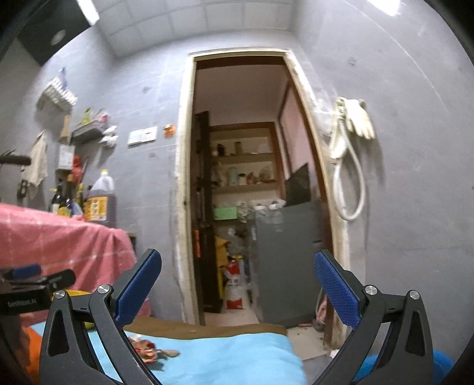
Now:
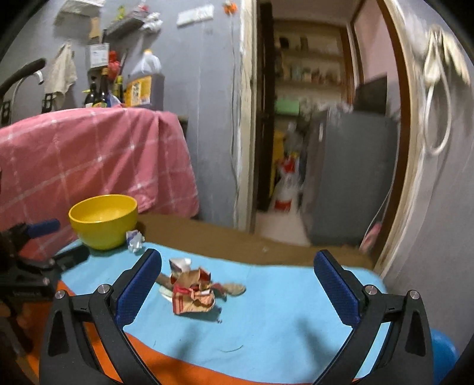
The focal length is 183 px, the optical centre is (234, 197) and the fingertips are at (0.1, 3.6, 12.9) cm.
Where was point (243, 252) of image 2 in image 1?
[177, 333]
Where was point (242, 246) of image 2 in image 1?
[177, 330]
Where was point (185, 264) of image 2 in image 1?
[137, 337]
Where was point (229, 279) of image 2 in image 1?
[168, 347]
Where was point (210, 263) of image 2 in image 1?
[154, 338]
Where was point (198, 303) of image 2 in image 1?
[146, 356]
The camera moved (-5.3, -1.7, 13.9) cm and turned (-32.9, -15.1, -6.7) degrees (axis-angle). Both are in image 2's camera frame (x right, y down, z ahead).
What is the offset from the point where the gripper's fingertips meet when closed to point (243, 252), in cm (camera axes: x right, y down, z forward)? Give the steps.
In image 1: (177, 333)
Lens distortion: too large to triangulate
Depth: about 25.1 cm
Right of the camera: about 1.2 cm
Down from the camera: about 7.8 cm
Offset = (right, down, depth) - fingertips = (1.2, 7.8, 25.1) - (0.1, 3.6, 12.9) = (1.1, 4.2, 12.2) cm
Between the fingers? no
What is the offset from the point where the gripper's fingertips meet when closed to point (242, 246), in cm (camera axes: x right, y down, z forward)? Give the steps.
In image 1: (177, 330)
Lens distortion: too large to triangulate
Depth: about 26.3 cm
Right of the camera: about 1.1 cm
Down from the camera: about 7.2 cm
Offset = (right, down, depth) - fingertips = (1.1, 7.2, 26.3) - (0.1, 3.6, 12.9) = (1.0, 3.6, 13.4) cm
Between the fingers? no
